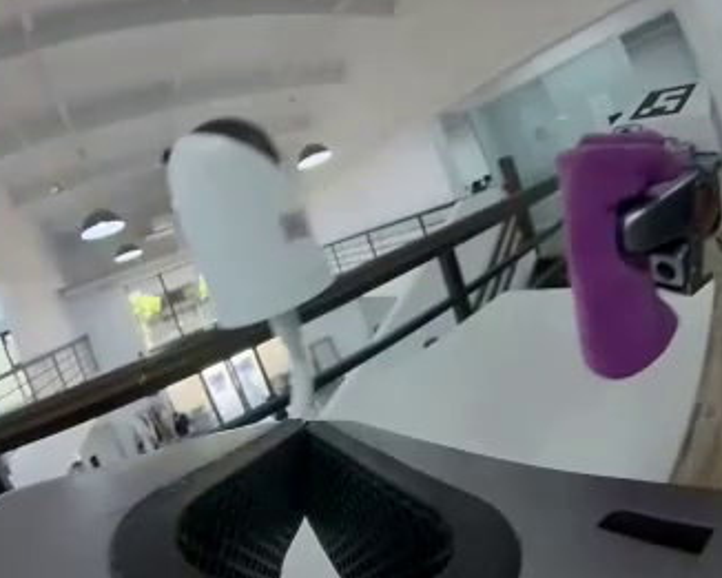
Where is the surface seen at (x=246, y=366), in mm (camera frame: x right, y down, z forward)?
(-3041, 2162, 8695)

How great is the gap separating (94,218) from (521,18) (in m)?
5.680

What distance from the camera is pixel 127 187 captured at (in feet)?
17.260

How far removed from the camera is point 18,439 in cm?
56.0

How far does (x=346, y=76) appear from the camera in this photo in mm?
5319

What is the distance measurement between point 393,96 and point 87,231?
491.8cm

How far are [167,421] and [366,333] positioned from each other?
18.755ft

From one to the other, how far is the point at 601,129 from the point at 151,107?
6559 millimetres

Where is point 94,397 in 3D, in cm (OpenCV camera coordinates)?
(-65.1, 29.1, 66.4)

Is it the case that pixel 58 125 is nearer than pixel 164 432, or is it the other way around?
pixel 58 125

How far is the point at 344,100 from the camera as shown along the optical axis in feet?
18.684

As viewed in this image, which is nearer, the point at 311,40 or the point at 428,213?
the point at 311,40

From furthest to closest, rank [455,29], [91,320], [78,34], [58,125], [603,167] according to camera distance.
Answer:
1. [91,320]
2. [455,29]
3. [58,125]
4. [78,34]
5. [603,167]

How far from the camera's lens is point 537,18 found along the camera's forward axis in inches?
120.71

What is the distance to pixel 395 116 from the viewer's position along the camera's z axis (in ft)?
16.990

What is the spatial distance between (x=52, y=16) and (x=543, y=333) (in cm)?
406.7

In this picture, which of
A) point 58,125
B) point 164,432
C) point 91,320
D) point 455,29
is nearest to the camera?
point 58,125

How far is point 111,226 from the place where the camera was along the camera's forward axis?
3.317m

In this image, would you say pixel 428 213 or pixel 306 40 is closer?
pixel 306 40

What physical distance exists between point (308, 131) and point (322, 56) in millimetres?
2165

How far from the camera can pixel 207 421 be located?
787.3cm

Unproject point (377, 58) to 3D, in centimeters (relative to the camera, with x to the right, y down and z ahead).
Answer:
(38.7, -372.2, 478.2)

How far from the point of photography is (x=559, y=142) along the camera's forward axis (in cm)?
494.8
